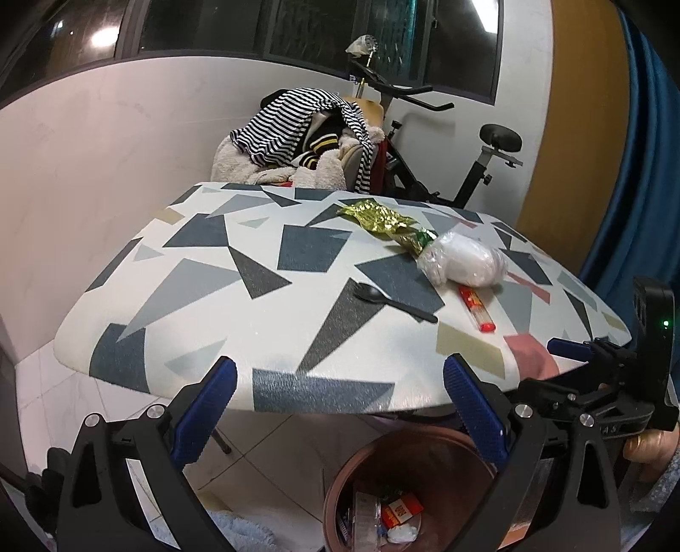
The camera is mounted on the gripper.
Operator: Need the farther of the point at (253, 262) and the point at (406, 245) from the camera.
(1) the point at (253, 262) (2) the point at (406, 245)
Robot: 2
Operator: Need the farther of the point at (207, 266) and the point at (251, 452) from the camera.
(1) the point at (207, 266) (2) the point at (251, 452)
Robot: 2
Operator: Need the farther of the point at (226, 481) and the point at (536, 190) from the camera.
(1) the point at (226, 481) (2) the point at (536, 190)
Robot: 2
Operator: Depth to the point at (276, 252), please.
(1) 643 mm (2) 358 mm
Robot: 2
